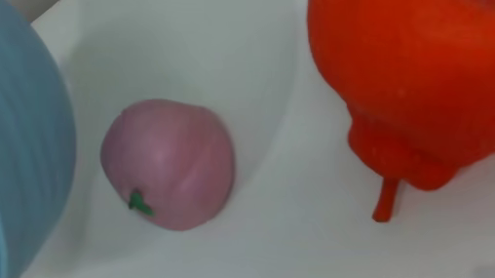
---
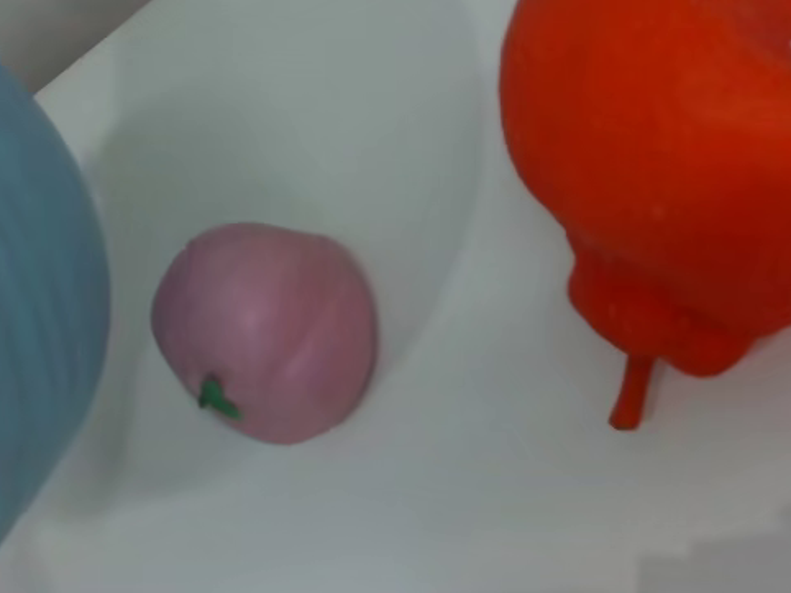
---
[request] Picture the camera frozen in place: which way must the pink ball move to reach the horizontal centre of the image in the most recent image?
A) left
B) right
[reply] B) right
